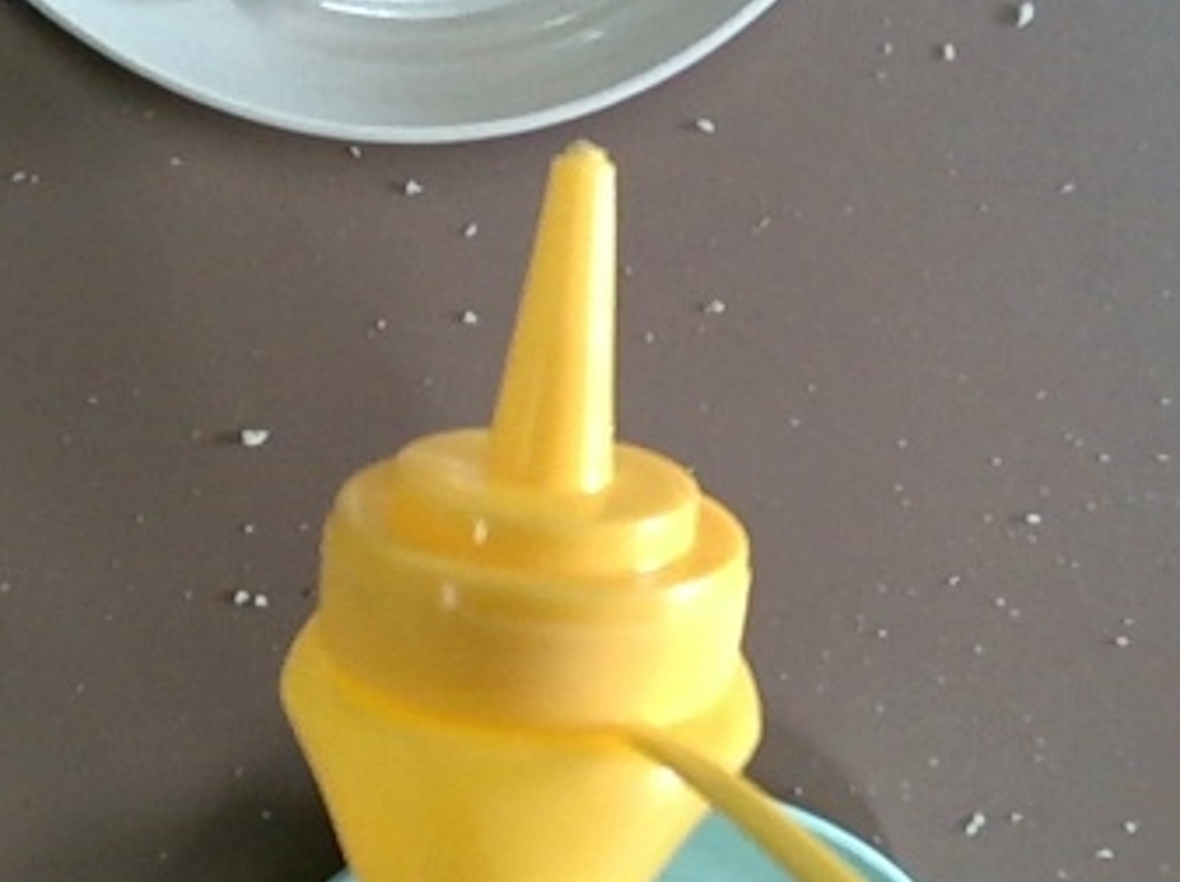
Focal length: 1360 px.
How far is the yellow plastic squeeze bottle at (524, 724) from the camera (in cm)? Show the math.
Real size ≈ 4.0 cm
Endpoints: (313, 619), (702, 812)
Apparent size = √((702 − 313)² + (812 − 619)²) = 434 px
Depth = focal length × real size ÷ apparent size = 1360 × 4.0 ÷ 434 = 12.5 cm
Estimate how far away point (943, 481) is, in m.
0.313
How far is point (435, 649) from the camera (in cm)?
11.6
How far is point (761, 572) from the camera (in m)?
0.314
